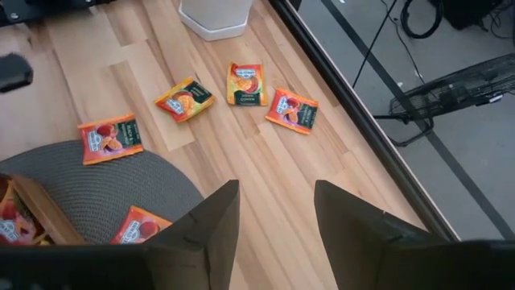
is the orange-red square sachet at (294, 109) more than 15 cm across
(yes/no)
no
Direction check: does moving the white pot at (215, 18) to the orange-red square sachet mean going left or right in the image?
right
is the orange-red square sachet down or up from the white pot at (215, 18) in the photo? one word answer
down
